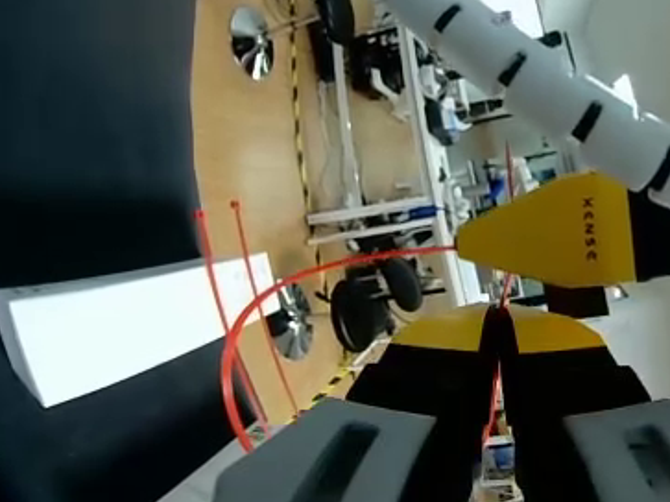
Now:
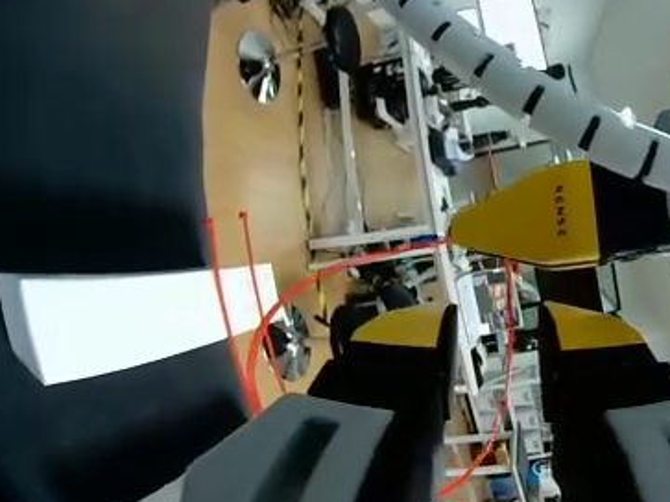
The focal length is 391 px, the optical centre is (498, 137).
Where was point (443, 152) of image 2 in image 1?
[440, 122]
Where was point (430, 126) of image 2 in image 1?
[427, 96]
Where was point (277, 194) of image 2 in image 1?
[273, 170]
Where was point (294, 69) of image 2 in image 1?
[287, 43]
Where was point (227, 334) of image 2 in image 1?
[225, 330]
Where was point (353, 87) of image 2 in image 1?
[348, 59]
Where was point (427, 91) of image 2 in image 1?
[422, 60]
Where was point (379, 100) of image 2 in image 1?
[374, 71]
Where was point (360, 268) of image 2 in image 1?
[359, 241]
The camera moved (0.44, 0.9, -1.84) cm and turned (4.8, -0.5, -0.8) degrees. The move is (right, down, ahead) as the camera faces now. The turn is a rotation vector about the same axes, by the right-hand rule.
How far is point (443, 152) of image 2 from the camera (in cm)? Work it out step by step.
Match in image 1: (440, 122)
Lens distortion: small
Without the rotation = (440, 122) rotated by (-4.8, 0.5, 0.8) degrees = (443, 154)
Parallax in y = 154 - 152 = 2 px, too small to triangulate
Depth by eye ≈ 188.1 cm
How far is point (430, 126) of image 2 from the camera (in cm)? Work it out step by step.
Match in image 1: (427, 96)
Lens distortion: small
Without the rotation = (427, 96) rotated by (-4.8, 0.5, 0.8) degrees = (431, 128)
Parallax in y = 128 - 126 = 2 px, too small to triangulate
Depth by eye ≈ 193.8 cm
